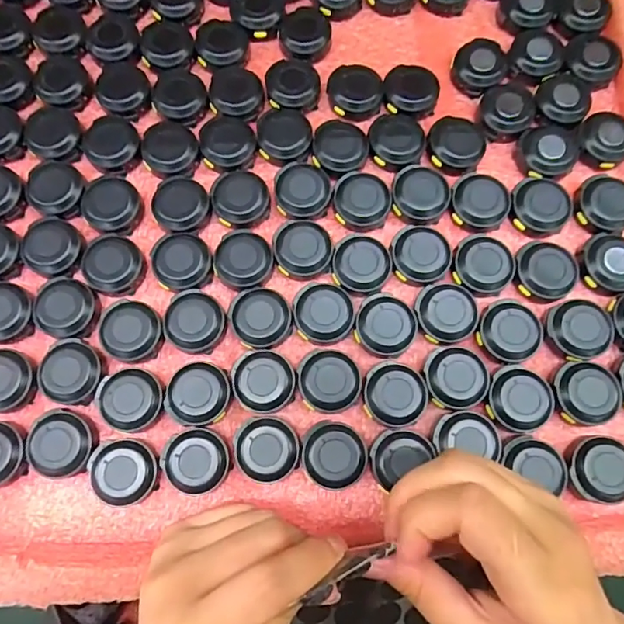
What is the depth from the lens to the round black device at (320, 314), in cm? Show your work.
Opposite edges: (325, 283), (325, 345)
True size parallel to the image plane ≈ 3.0 cm
Size in the image = 345 - 283 = 62 px
Focal length ≈ 500 px
Depth = focal length * true size / size in the image = 500 * 3.0 / 62 = 24.2 cm
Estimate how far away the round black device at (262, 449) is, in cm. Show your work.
Opposite edges: (234, 449), (300, 449)
True size parallel to the image plane ≈ 3.0 cm
Size in the image = 300 - 234 = 66 px
Depth = focal length * true size / size in the image = 500 * 3.0 / 66 = 22.7 cm
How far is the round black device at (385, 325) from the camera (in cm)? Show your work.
Opposite edges: (384, 294), (384, 358)
True size parallel to the image plane ≈ 3.1 cm
Size in the image = 358 - 294 = 64 px
Depth = focal length * true size / size in the image = 500 * 3.1 / 64 = 24.2 cm
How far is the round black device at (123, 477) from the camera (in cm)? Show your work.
Opposite edges: (88, 471), (158, 471)
True size parallel to the image plane ≈ 3.2 cm
Size in the image = 158 - 88 = 70 px
Depth = focal length * true size / size in the image = 500 * 3.2 / 70 = 22.9 cm
